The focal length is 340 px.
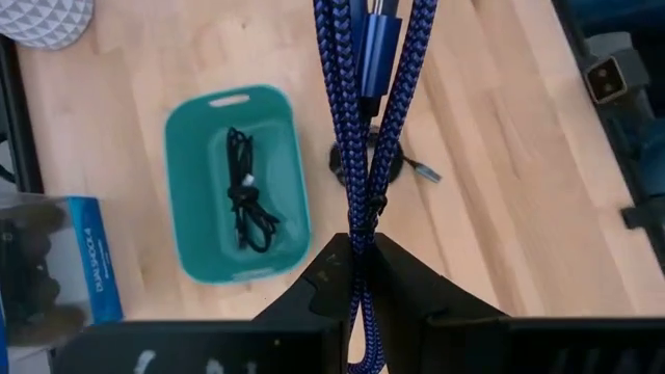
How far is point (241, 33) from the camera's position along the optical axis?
46.7cm

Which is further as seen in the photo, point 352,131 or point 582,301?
point 582,301

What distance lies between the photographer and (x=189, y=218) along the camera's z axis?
39.0 cm

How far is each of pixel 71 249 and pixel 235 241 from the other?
0.195 m

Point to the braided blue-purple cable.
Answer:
(365,114)

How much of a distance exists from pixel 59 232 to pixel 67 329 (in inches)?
4.48

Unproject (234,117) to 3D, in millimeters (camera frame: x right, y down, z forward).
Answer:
(-129, -92, 427)

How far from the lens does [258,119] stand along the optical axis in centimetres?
44.0

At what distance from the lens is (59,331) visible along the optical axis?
36.9cm

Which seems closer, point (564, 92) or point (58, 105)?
point (564, 92)

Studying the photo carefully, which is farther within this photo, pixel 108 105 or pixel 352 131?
pixel 108 105

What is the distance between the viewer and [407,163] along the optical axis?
0.428 m

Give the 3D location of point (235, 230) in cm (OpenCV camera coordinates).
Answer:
(-12.9, 5.1, 43.4)

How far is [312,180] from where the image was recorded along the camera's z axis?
17.30 inches

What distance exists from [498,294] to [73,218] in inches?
21.04

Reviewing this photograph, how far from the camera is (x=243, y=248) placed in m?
0.434

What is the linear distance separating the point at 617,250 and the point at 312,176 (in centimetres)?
37.7

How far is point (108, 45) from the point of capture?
0.487 meters
